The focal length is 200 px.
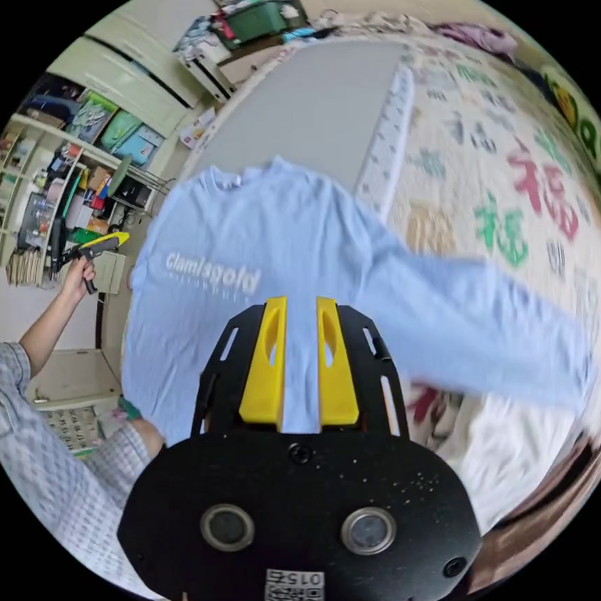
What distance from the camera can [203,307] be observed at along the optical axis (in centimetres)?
35.4

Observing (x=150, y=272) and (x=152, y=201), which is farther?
(x=152, y=201)

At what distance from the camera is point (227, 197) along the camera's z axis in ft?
1.173

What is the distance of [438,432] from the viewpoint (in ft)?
0.624

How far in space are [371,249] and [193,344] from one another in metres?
0.369

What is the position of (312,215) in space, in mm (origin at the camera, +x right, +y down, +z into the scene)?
(20, -140, 304)

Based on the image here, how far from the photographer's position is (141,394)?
42.9cm

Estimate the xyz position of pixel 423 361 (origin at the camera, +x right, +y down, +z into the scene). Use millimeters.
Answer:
(170, 84, 233)

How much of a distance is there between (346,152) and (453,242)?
0.241m

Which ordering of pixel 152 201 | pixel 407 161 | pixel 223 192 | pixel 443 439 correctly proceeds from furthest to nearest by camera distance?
pixel 152 201
pixel 223 192
pixel 407 161
pixel 443 439

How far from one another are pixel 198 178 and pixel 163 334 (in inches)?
15.48

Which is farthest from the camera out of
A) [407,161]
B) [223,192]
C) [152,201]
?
[152,201]

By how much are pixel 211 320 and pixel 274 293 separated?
0.137 meters

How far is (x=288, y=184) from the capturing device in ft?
1.076

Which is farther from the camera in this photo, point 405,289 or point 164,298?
point 164,298

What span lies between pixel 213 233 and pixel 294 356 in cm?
28.6

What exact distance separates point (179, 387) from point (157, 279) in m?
0.271

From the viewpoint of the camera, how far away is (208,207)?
37.1 cm

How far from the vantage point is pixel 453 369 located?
208mm

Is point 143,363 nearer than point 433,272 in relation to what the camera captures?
No

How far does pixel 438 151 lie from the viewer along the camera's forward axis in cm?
23.9

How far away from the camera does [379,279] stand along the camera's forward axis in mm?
268

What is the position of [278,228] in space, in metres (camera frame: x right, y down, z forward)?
(-0.038, -0.124, 0.323)
